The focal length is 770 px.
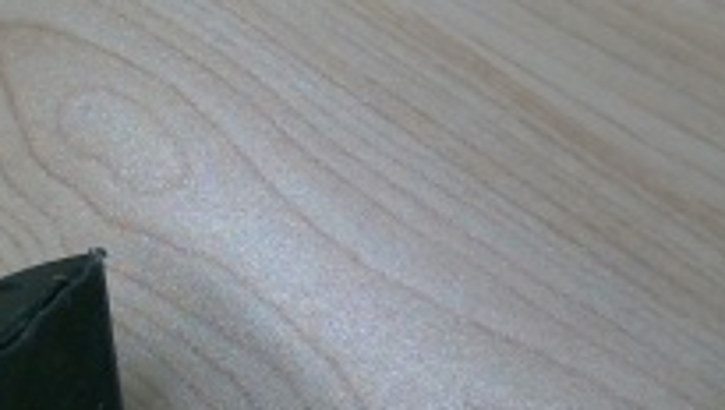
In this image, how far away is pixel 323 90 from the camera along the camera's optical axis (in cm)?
11.9

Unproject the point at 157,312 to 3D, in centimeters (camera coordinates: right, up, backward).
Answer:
(-2.7, -1.4, -10.4)

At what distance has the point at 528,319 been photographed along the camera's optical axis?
0.100 m

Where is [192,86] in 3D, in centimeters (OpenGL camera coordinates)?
(-2.6, 1.8, -12.2)

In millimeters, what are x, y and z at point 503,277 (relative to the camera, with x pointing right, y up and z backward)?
(19, -10, -103)

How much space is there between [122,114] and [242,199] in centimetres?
2.5

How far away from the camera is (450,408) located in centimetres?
9.5

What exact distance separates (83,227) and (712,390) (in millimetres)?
88

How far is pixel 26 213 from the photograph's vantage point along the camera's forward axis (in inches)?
4.44

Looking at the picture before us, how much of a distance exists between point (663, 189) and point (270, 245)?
0.056 m

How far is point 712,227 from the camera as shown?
0.104 meters

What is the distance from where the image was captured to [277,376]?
99mm

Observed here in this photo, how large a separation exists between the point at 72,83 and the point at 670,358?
9.7cm

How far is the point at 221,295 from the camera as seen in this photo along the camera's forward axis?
0.344 feet

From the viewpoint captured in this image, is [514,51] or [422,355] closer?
[422,355]

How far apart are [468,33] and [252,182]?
0.042 metres

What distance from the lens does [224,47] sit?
4.90 inches

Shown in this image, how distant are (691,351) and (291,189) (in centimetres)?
5.9

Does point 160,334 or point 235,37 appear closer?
point 160,334

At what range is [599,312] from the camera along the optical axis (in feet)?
0.326
